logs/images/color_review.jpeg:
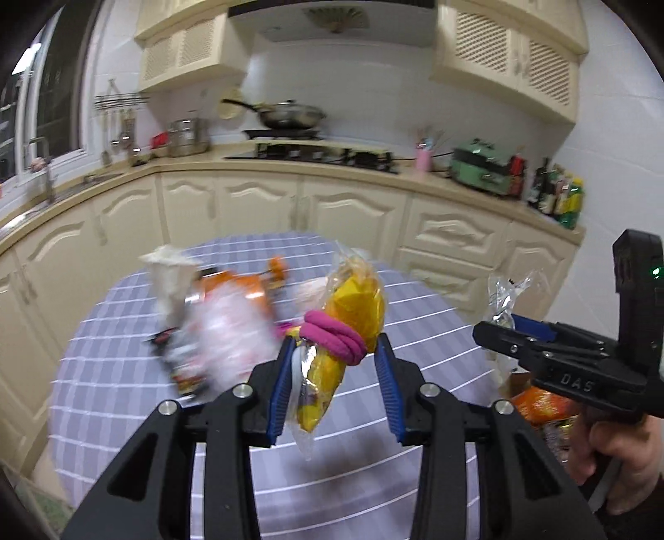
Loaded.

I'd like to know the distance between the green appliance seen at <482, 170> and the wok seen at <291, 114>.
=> Roughly 85.6 centimeters.
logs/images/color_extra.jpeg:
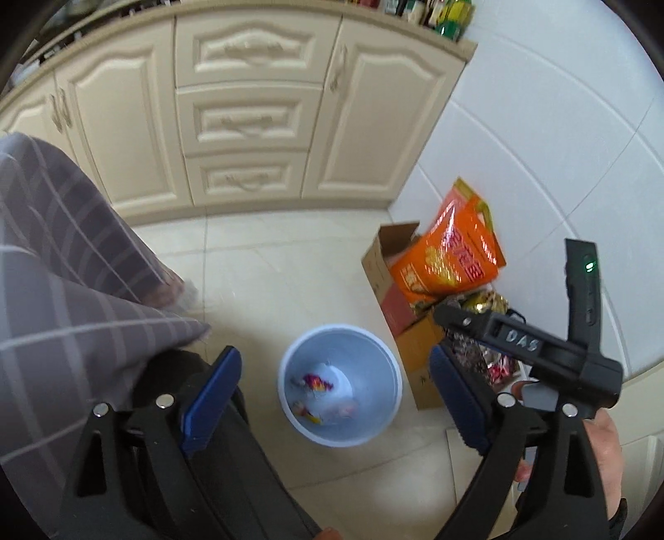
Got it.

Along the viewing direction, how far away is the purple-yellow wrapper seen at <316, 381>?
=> That's 65.1 centimeters.
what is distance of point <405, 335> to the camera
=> It's roughly 74.7 centimeters from the lens.
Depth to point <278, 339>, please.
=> Estimated at 73.8 centimeters.
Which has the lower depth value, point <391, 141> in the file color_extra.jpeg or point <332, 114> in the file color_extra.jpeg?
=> It's point <332, 114> in the file color_extra.jpeg.
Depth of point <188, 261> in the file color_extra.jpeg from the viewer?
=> Close to 78.4 centimeters.
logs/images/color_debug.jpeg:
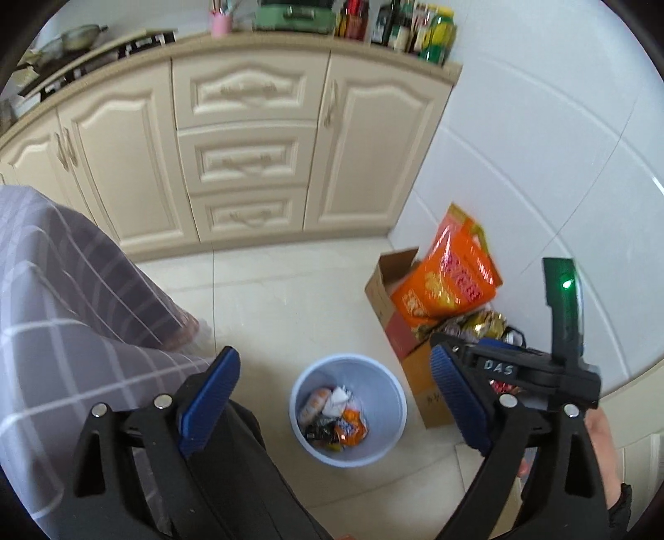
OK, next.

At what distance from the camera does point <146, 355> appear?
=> About 12.8 centimeters from the camera.
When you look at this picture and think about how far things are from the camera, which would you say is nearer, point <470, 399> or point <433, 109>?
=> The closer one is point <470, 399>.
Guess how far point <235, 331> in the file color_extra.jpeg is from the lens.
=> I'd estimate 71.6 centimeters.
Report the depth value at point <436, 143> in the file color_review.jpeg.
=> Estimated at 117.2 centimeters.
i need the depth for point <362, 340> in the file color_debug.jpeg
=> About 86.0 centimeters.
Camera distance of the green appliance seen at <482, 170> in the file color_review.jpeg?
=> Roughly 82.4 centimeters.
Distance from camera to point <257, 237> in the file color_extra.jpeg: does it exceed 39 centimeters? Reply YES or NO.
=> YES
